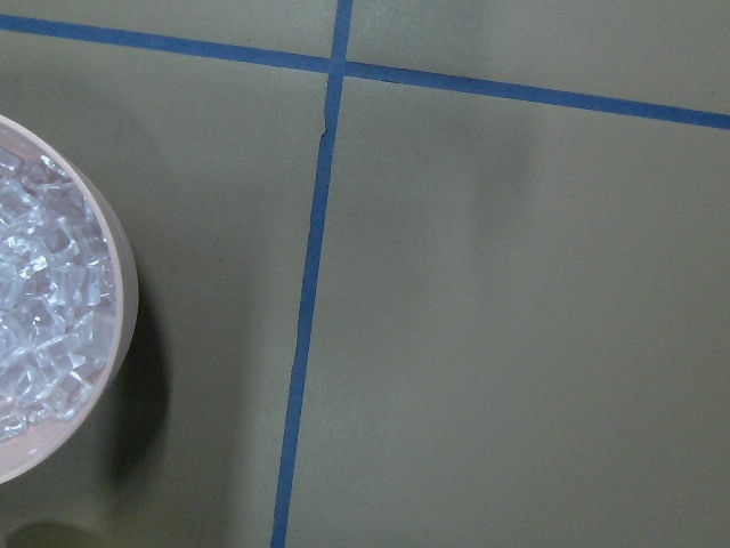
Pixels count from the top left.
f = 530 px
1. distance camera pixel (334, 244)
I'd estimate 36.3 cm.
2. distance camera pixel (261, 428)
I'd estimate 36.7 cm.
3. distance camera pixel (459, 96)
I'd estimate 36.1 cm.
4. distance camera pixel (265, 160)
I'd estimate 35.8 cm.
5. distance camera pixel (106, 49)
I'd estimate 35.1 cm.
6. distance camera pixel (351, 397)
I'd estimate 36.9 cm.
